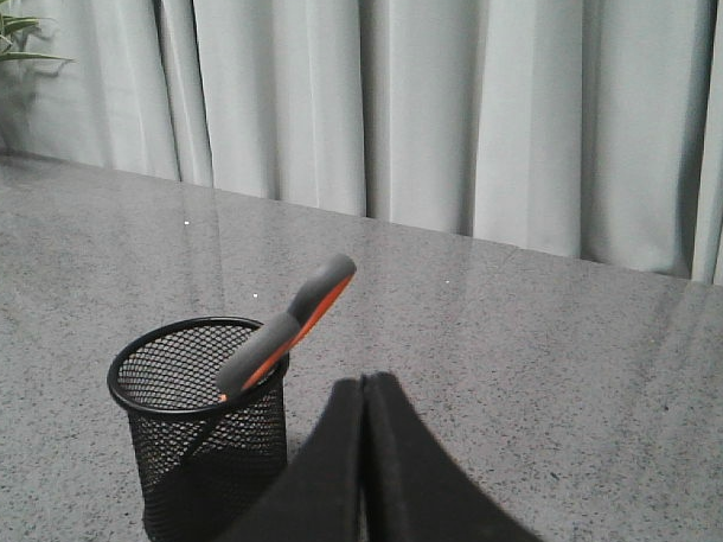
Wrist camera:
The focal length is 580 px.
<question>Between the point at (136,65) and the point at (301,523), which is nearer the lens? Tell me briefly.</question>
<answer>The point at (301,523), I think.</answer>
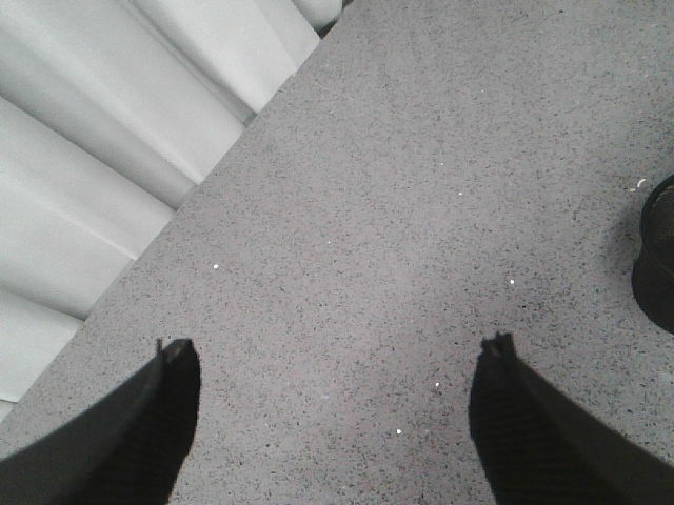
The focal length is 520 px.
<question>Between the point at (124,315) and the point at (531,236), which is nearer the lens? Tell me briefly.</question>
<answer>The point at (531,236), I think.</answer>
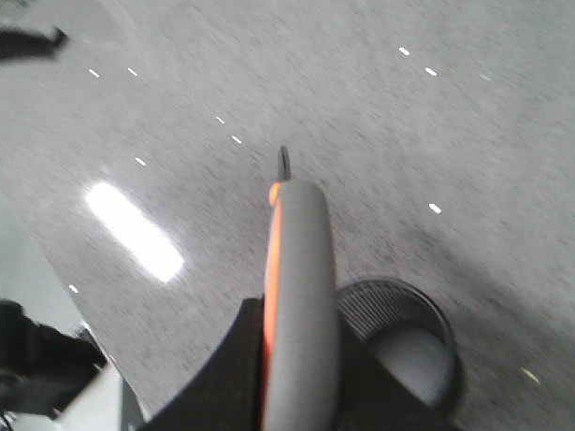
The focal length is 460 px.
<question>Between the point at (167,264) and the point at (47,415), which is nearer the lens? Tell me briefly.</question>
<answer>The point at (167,264), I think.</answer>
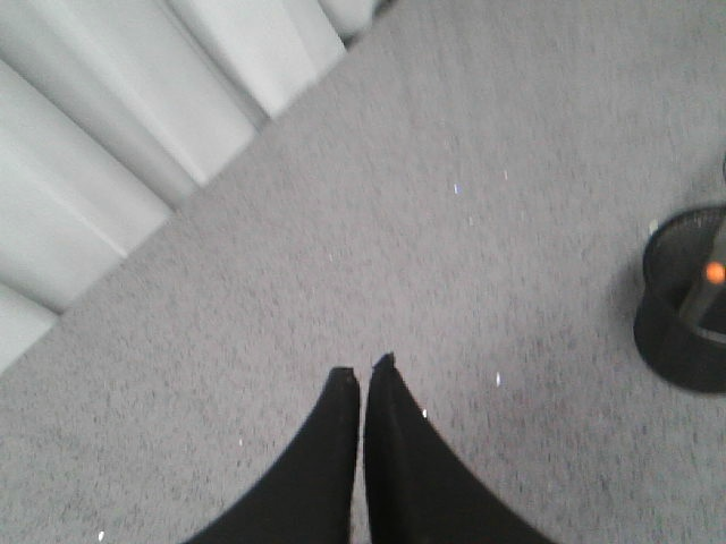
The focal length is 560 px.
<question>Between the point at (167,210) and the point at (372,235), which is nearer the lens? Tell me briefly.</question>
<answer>The point at (372,235), I think.</answer>
